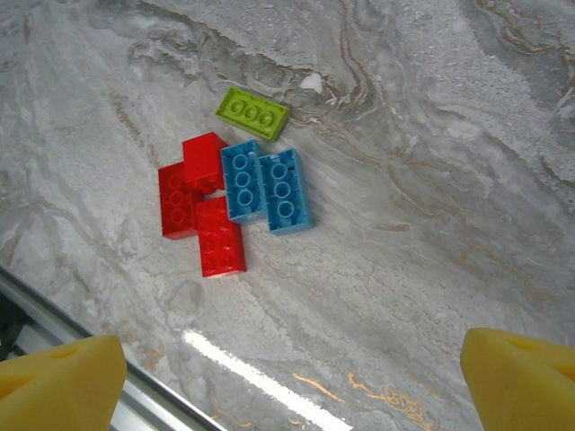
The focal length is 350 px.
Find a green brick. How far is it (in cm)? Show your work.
Pixel: (252, 112)
Endpoints: (245, 130), (260, 96)
Size in the image = sqrt((260 - 245)**2 + (130 - 96)**2) = 37 px
Actual size ~ 3.3 cm
Distance from the camera = focal length * actual size / size in the image = 350 * 3.3 / 37 = 31.2 cm
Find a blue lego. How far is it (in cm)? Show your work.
Pixel: (284, 190)
Endpoints: (264, 196), (305, 188)
Size in the image = sqrt((305 - 264)**2 + (196 - 188)**2) = 42 px
Actual size ~ 3.4 cm
Distance from the camera = focal length * actual size / size in the image = 350 * 3.4 / 42 = 28.3 cm
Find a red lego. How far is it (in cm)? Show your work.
Pixel: (218, 233)
Endpoints: (215, 198), (224, 274)
Size in the image = sqrt((224 - 215)**2 + (274 - 198)**2) = 77 px
Actual size ~ 6.3 cm
Distance from the camera = focal length * actual size / size in the image = 350 * 6.3 / 77 = 28.6 cm
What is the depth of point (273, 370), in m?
0.269
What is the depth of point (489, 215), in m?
0.249
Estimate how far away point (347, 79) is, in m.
0.304
